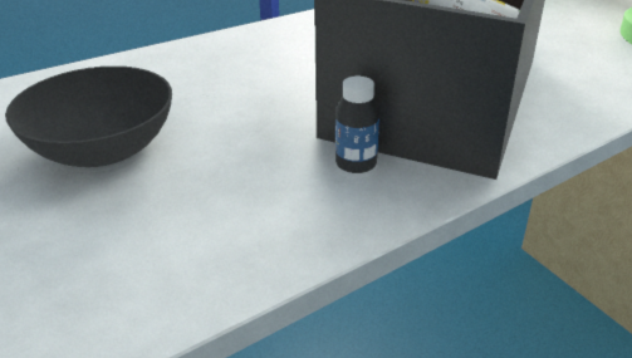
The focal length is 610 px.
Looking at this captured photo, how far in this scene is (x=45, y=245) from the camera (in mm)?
549

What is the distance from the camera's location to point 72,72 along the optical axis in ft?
2.240

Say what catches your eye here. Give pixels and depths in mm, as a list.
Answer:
- bottle [357,126]: 587 mm
- bowl [91,114]: 694 mm

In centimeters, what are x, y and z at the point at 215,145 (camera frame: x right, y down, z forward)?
(-10.6, -3.7, 66.6)

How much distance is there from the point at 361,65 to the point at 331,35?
0.137 feet

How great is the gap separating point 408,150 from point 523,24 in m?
0.182

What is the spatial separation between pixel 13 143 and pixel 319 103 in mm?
324

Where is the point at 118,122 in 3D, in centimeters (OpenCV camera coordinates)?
(-21.5, -6.3, 69.5)

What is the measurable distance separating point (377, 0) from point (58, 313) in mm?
368

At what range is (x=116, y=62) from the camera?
827 millimetres

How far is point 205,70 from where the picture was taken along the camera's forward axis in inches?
31.69

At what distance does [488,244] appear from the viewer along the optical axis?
1.868 metres

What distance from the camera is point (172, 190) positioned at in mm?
605

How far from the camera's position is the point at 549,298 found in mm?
1688

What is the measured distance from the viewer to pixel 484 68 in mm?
544
